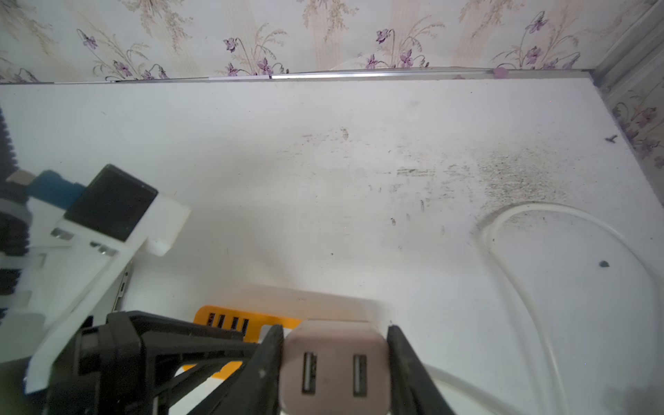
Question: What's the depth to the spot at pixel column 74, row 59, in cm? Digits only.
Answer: 38

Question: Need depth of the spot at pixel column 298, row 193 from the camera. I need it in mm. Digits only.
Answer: 284

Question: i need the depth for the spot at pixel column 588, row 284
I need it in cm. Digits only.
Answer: 23

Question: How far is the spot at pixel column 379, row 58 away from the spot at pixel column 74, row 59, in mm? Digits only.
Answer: 503

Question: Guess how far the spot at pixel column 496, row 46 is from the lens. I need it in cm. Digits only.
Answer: 36

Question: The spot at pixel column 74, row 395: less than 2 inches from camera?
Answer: No.

